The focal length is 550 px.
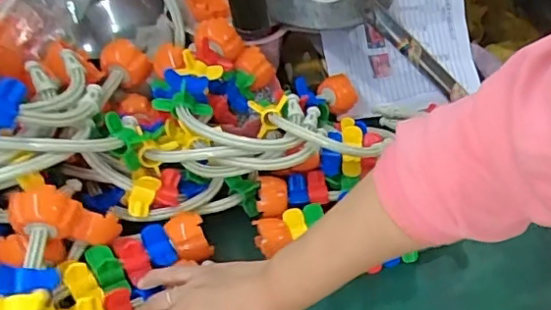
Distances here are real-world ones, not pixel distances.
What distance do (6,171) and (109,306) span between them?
0.132 m

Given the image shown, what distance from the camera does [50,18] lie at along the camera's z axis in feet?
2.319

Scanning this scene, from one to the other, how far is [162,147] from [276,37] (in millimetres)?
214

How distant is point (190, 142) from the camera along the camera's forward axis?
590mm

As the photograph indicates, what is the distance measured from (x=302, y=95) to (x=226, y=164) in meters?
0.148

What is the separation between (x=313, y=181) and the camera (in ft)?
1.981

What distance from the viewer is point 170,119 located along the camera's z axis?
23.52 inches

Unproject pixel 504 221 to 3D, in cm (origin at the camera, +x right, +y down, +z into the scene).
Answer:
(15.1, 4.3, 34.0)

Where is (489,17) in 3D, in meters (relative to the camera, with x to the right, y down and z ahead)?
(0.606, -0.396, 1.519)

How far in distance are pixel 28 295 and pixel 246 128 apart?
0.910 ft

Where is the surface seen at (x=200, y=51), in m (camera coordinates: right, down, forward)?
(-0.069, -0.105, 0.629)

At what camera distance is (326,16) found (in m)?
0.698

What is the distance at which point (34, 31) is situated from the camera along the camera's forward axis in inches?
27.31

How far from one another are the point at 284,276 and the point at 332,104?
1.031 ft

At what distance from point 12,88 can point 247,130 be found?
0.224 m

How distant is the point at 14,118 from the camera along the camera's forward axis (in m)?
0.493

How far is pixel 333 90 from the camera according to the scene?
69.4 centimetres

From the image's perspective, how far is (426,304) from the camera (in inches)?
20.78
